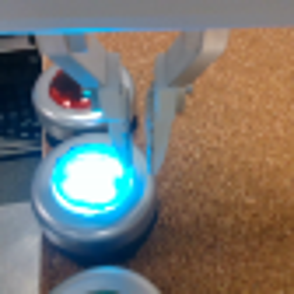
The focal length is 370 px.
### gripper aperture needed for the blue light seen at x=89, y=180, in meters?
For the blue light seen at x=89, y=180, the width is 0.040 m.

### How much distance separates the camera from the blue light seen at x=89, y=180, in meters?
The depth of the blue light seen at x=89, y=180 is 0.193 m.

